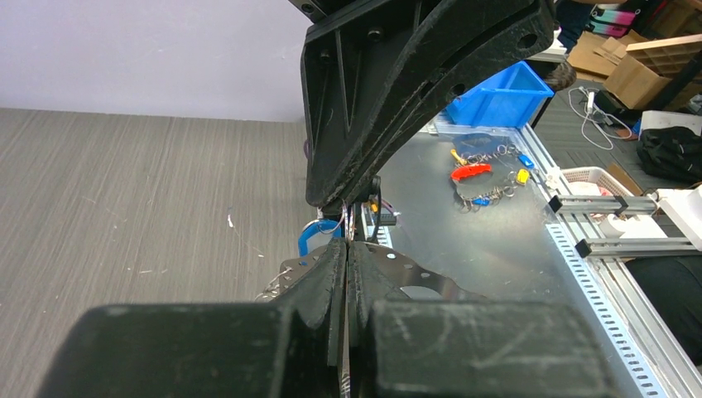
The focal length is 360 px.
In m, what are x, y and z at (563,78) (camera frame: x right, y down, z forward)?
(0.910, -0.526, 1.518)

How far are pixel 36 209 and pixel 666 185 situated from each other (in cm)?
318.6

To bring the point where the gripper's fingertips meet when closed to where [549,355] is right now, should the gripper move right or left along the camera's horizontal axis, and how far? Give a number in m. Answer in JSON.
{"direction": "right", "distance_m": 0.020}

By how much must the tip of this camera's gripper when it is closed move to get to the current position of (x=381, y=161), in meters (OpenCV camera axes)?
(0.016, -0.035, 0.008)

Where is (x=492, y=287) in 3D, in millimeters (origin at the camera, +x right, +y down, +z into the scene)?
(242, 147, 611)

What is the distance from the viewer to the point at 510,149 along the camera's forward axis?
34.43 inches

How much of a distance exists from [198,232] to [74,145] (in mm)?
326

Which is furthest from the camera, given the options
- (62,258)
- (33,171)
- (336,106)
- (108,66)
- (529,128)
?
(529,128)

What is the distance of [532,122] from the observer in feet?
6.218

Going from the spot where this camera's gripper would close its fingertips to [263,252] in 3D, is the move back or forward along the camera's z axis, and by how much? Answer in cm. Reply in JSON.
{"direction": "forward", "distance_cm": 44.0}

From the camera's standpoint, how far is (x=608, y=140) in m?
2.630

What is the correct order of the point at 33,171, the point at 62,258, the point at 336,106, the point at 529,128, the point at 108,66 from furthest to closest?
the point at 529,128 > the point at 108,66 > the point at 33,171 > the point at 62,258 > the point at 336,106

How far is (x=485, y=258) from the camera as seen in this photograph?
0.650 metres

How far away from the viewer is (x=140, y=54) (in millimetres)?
695

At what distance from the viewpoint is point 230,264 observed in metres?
0.565

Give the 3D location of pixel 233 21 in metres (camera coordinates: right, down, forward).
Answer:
(-0.223, -0.340, 0.674)

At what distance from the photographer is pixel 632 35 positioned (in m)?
3.314

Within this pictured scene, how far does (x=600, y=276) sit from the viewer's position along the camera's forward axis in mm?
667

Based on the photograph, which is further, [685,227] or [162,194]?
[685,227]

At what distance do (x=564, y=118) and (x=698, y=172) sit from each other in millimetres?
875

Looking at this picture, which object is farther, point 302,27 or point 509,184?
point 509,184

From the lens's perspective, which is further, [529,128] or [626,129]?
[626,129]

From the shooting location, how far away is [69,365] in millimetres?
31

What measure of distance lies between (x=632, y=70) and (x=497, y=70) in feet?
11.417

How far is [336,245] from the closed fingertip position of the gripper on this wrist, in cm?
1.8

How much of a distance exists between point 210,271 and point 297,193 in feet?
0.706

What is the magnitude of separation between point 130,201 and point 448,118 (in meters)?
0.735
